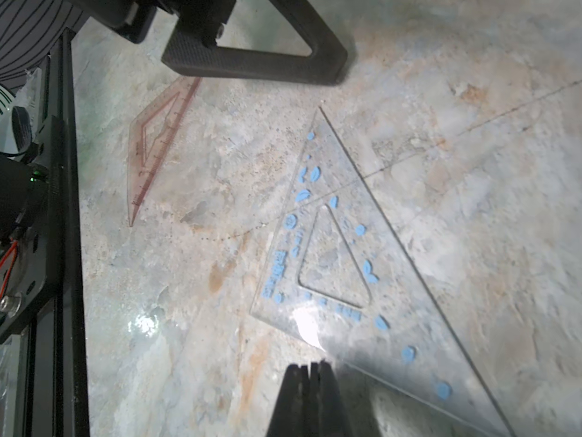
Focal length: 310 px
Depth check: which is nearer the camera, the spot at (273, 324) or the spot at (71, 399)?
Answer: the spot at (273, 324)
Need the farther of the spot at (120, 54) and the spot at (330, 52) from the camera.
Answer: the spot at (120, 54)
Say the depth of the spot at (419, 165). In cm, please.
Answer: 10.4 cm
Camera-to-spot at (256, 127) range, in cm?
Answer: 16.0 cm
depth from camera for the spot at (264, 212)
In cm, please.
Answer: 13.9 cm
